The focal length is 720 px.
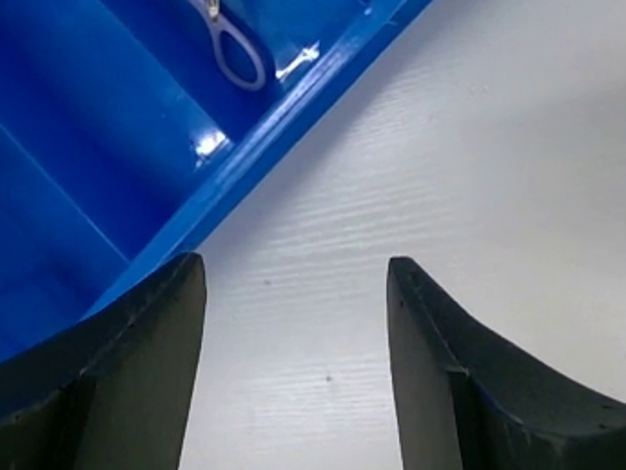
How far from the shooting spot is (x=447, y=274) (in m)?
0.363

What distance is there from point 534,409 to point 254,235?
31.8 centimetres

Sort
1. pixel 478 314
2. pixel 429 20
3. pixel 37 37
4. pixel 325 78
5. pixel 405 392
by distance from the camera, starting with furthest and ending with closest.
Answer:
pixel 37 37 → pixel 478 314 → pixel 429 20 → pixel 325 78 → pixel 405 392

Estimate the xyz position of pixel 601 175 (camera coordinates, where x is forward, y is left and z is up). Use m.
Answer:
(0.330, -0.135, 0.028)

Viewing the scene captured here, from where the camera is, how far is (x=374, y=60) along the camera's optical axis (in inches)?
13.27

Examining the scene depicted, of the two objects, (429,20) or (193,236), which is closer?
(193,236)

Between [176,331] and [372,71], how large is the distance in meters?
0.247

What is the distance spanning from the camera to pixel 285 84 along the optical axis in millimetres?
355

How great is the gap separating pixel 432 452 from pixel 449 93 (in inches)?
10.69

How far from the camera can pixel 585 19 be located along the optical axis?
315mm

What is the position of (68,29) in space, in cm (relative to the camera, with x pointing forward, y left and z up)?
(38.3, 13.4, 11.2)

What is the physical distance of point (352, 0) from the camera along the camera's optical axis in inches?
13.26

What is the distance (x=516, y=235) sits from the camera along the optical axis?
348 millimetres

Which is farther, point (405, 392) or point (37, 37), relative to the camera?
point (37, 37)

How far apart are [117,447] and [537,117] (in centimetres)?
28.5

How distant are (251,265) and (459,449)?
12.66 inches

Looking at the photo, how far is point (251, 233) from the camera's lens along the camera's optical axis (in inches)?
15.23

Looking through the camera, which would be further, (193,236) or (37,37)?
(37,37)

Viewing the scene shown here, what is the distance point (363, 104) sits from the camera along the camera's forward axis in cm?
35.3

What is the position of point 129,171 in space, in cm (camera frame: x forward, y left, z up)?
(39.0, 10.0, 3.5)

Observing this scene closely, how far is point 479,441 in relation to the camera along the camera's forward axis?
64 mm

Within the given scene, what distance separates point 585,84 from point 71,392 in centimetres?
29.9

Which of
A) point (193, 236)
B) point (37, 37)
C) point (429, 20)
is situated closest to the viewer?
point (193, 236)
